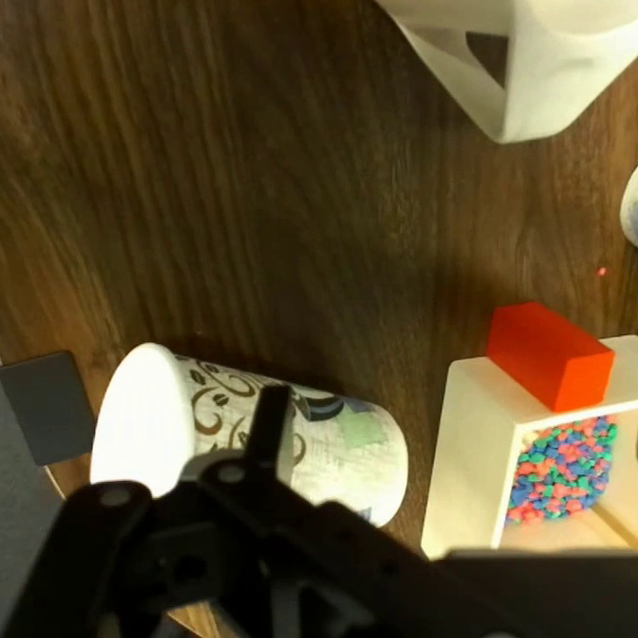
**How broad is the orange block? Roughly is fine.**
I'd put it at 4 centimetres.

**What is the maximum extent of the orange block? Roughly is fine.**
7 centimetres, roughly.

